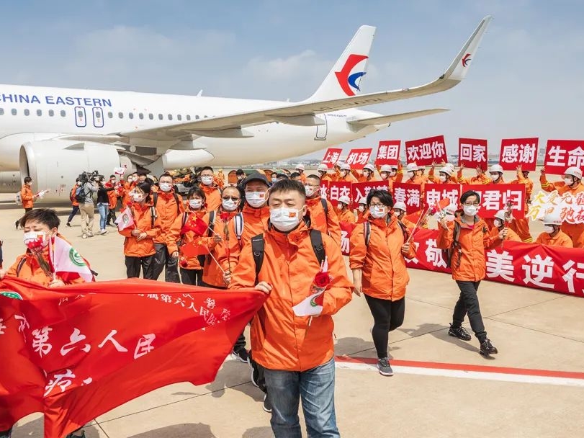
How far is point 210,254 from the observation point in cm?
452

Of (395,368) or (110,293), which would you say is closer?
(110,293)

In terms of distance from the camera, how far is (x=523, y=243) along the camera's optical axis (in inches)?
314

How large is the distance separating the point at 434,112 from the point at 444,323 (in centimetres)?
1281

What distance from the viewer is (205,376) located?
10.8 feet

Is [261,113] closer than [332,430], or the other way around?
[332,430]

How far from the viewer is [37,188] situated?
15.1m

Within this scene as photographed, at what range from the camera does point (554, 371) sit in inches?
191

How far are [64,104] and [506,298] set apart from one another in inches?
602

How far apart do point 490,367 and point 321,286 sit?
299 cm

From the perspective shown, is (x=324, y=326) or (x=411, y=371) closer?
(x=324, y=326)

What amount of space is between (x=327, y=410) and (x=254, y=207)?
2346mm

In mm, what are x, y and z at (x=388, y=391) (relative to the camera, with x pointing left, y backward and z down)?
(-825, -4400, 1479)

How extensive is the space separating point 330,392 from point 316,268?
711 mm

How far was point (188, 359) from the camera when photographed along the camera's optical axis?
3.27m

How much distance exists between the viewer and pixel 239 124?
16869 mm

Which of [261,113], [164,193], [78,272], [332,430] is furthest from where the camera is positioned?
[261,113]

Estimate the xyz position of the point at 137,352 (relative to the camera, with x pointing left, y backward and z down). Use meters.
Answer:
(0.98, -3.20, 0.85)

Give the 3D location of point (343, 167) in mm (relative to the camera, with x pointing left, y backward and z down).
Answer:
(-1231, -12366, -1245)

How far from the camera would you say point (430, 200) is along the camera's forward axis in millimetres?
8882

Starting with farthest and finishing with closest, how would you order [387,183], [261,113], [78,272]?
[261,113] > [387,183] > [78,272]

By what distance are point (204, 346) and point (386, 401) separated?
1778mm

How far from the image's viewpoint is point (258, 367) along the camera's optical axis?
4344mm
